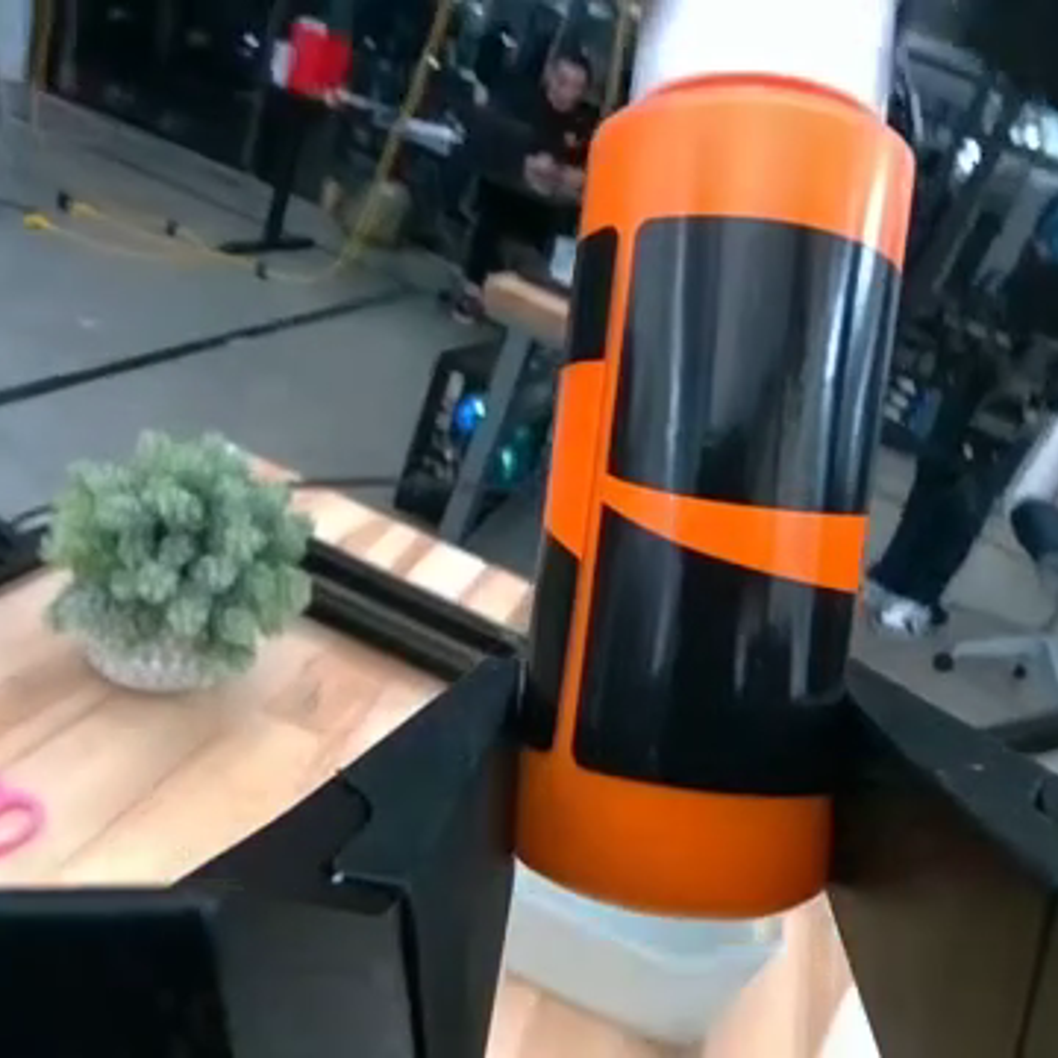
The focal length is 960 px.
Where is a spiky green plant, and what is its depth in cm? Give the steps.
Position in the image: (180, 533)
Edges: (54, 517), (306, 576)
Apparent size = sqrt((306 - 54)^2 + (576 - 517)^2) = 259 px
Real size ≈ 13.4 cm
Distance = focal length * real size / apparent size = 960 * 13.4 / 259 = 49.7 cm
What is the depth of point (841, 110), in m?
0.09
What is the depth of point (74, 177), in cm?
470.7
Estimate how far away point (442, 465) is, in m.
2.69
